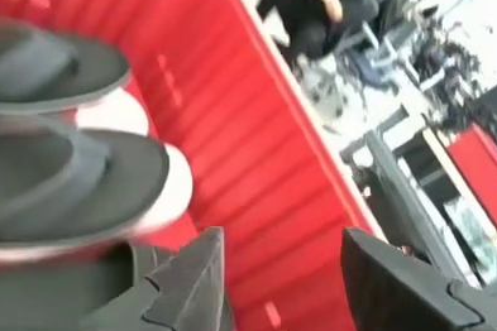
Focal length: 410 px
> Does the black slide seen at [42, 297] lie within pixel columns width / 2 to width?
No
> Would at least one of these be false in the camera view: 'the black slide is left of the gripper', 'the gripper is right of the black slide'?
No
